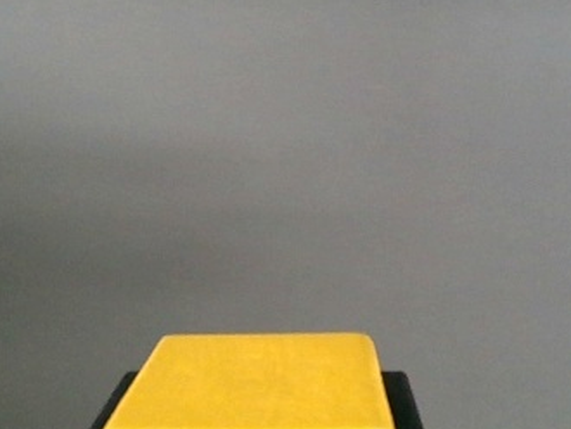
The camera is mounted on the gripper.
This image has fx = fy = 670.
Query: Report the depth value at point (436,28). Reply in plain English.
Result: Looks like 47.4 centimetres.
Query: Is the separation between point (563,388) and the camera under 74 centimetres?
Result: Yes
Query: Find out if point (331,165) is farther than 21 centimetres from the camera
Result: Yes
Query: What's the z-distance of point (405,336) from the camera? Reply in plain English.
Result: It's roughly 55.1 centimetres from the lens.
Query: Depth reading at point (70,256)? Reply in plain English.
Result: It's about 57.2 centimetres away.
